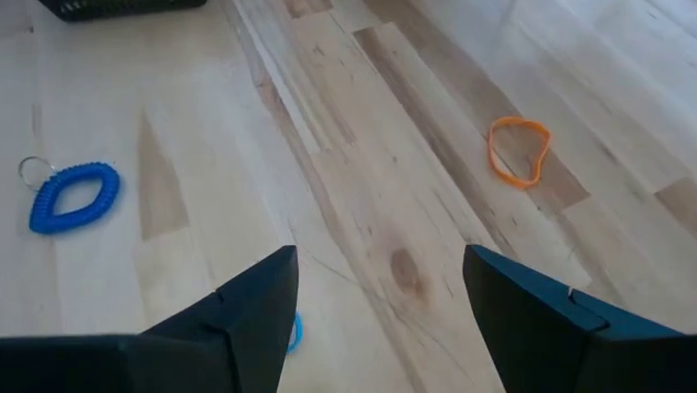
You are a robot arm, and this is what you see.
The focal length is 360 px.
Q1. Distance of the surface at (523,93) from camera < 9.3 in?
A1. No.

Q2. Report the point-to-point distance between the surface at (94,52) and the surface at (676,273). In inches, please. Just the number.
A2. 19

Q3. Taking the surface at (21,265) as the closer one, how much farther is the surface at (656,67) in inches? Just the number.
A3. 4

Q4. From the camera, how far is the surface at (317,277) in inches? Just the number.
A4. 9

